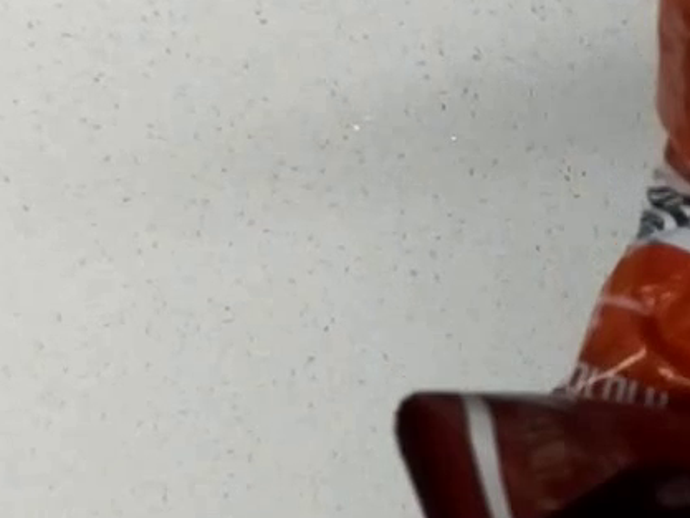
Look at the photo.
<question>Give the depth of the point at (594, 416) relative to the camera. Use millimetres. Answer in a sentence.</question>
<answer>The distance between the lens and the point at (594, 416) is 151 millimetres.</answer>
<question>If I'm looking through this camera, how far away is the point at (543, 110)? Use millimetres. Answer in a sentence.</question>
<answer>Along the camera's viewing axis, the point at (543, 110) is 570 millimetres out.</answer>
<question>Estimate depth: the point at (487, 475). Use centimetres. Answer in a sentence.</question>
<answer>The camera is separated from the point at (487, 475) by 14.6 centimetres.</answer>
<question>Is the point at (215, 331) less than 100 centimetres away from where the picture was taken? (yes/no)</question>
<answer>Yes</answer>
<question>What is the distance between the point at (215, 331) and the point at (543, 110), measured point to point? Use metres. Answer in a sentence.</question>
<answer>A string stretched from the point at (215, 331) to the point at (543, 110) would measure 0.210 metres.</answer>
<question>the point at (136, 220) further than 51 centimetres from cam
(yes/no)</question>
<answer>Yes</answer>
